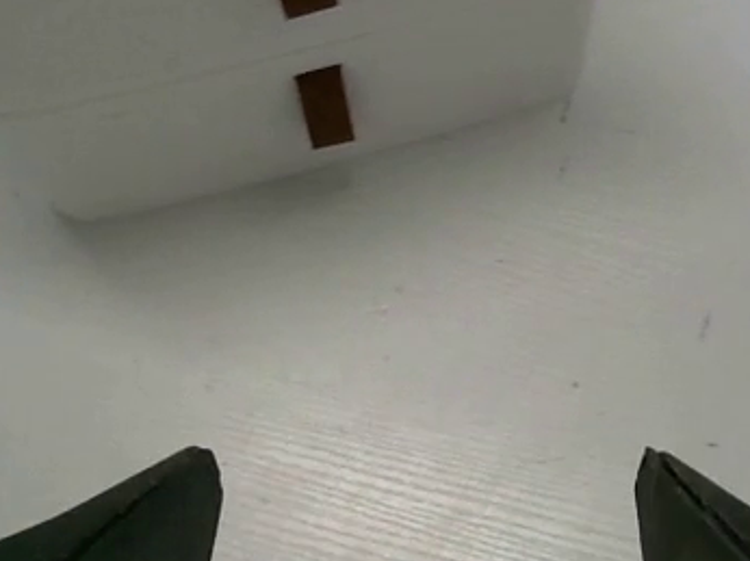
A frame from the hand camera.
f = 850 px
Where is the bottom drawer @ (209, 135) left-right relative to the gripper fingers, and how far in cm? 10.5 to the left
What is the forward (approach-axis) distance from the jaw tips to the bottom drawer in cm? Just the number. 23.0
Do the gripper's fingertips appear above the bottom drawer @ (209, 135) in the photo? no
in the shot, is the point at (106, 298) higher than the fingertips yes
